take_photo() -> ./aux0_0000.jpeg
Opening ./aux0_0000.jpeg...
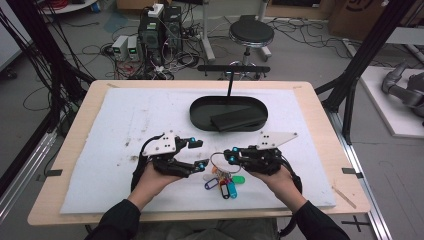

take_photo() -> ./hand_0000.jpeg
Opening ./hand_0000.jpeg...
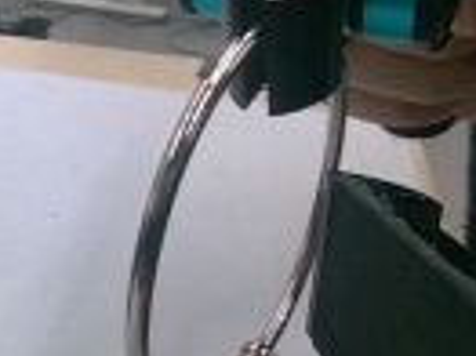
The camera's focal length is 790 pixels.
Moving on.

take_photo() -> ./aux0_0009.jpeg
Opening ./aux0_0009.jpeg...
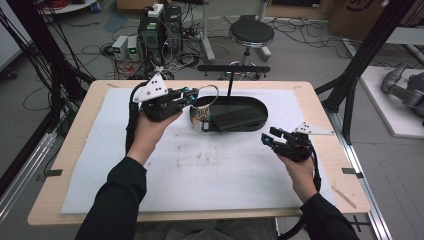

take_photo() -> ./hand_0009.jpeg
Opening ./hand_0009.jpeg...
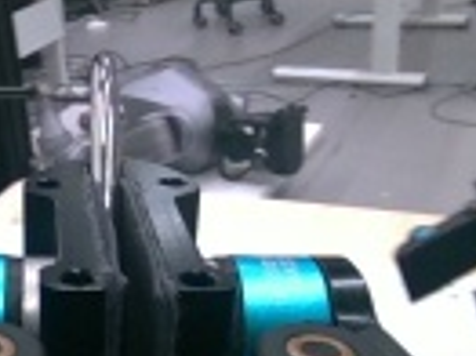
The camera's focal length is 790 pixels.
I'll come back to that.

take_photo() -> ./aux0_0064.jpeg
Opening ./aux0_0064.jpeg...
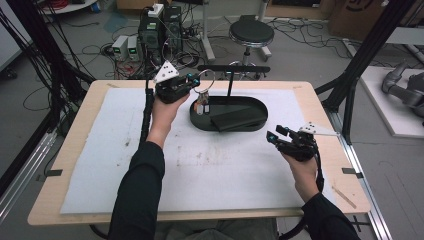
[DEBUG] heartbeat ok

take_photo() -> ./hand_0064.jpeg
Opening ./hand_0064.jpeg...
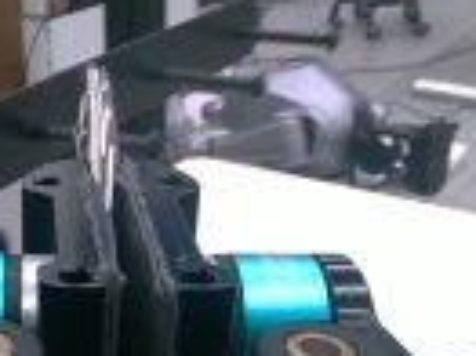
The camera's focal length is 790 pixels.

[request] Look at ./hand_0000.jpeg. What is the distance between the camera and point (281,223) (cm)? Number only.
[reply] 37.9
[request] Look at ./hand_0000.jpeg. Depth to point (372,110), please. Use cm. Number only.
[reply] 25.7
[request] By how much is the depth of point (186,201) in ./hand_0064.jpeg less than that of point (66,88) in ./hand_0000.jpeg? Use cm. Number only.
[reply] 38.1
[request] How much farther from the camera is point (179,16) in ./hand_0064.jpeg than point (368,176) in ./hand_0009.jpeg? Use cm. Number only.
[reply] 47.9
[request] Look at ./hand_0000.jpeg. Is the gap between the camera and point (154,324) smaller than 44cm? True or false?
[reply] true
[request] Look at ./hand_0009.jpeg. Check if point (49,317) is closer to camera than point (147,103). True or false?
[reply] true
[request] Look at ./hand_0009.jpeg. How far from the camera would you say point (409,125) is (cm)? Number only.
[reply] 247.4
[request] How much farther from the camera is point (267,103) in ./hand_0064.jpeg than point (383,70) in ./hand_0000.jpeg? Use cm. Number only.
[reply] 176.3
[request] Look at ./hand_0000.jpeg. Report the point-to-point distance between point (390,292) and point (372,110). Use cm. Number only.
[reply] 16.5
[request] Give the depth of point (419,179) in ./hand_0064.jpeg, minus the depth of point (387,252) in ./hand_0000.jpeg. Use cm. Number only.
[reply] 190.8
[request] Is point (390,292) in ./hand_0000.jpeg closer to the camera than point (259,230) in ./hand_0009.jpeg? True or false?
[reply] true
